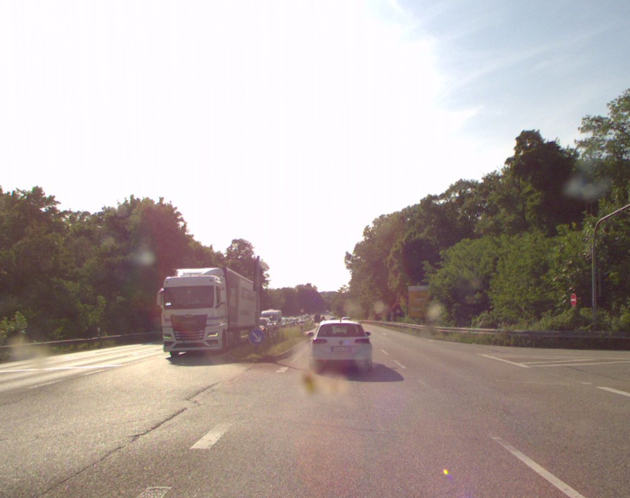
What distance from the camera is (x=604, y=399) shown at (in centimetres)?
924

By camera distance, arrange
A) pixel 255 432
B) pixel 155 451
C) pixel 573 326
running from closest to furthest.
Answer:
pixel 155 451 → pixel 255 432 → pixel 573 326

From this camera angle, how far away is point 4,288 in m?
46.3

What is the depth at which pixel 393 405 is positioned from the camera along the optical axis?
883 cm

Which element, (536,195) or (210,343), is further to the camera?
(536,195)

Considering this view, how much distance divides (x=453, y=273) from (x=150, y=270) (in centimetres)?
2933

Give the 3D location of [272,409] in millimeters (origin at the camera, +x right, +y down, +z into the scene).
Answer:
(-700, 2629, 8573)

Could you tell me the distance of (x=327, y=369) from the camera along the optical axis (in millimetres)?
15115

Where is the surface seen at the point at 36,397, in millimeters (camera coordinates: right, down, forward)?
(-5825, 3092, 10940)

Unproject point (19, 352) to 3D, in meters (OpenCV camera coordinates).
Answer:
(-15.30, 5.32, 27.37)

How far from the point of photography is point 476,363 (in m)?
16.5

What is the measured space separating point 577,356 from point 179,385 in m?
14.3

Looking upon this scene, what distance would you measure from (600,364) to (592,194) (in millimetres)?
39087

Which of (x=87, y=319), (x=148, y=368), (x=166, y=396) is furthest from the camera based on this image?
(x=87, y=319)

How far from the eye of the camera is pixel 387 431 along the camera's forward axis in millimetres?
6831

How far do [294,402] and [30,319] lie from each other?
105 feet

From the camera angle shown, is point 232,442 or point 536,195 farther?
point 536,195

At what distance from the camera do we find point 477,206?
260 ft

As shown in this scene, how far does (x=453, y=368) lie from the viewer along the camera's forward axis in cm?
1482

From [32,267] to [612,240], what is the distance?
4061 cm

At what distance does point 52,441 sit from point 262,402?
3.60m

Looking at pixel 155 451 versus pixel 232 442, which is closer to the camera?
pixel 155 451

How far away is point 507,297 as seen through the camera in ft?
112
